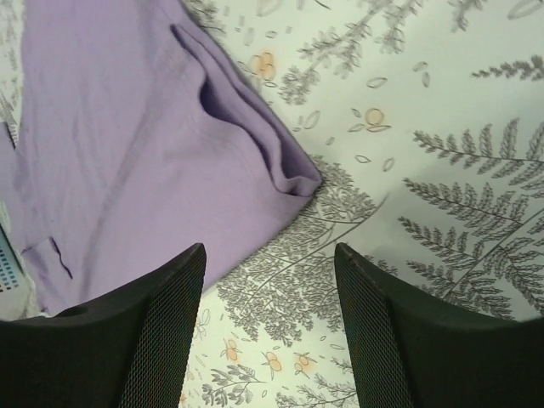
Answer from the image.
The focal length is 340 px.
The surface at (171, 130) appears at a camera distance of 0.237 meters.
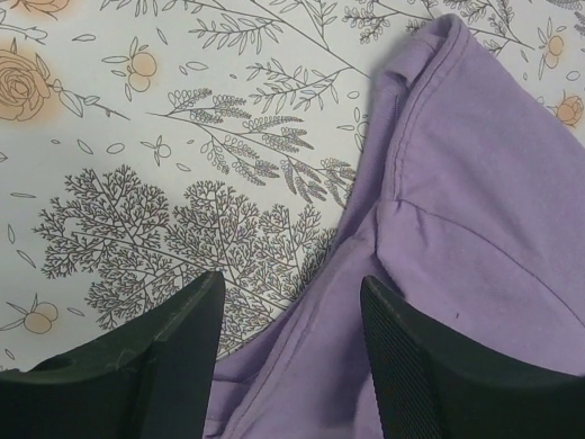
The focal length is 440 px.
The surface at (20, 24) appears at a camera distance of 0.173 meters.
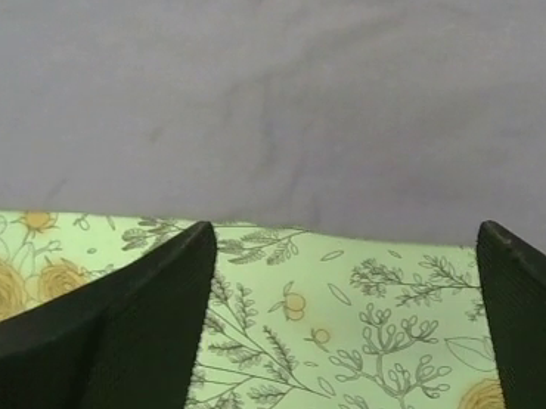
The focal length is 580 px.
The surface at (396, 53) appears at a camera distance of 0.231 meters.
